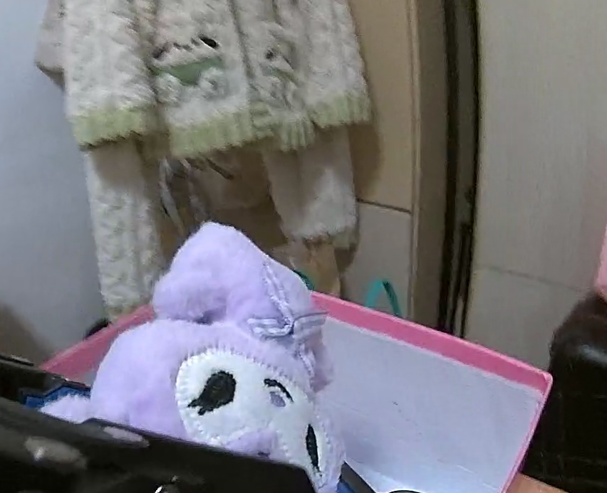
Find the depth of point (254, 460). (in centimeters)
Looks like 9.6 cm.
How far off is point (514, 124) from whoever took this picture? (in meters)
Depth: 0.841 m.
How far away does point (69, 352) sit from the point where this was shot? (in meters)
Its depth is about 0.241 m.
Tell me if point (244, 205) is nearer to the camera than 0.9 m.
No
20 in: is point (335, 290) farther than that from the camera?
Yes
